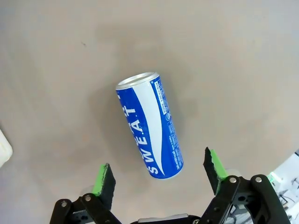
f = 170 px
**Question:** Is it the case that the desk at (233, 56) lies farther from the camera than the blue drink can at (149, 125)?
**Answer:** Yes

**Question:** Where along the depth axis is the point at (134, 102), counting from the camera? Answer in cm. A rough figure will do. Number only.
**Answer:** 17

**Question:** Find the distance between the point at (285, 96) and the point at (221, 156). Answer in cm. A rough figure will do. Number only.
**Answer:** 19

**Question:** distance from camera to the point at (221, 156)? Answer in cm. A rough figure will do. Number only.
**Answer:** 28

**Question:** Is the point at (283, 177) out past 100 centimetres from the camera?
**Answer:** No

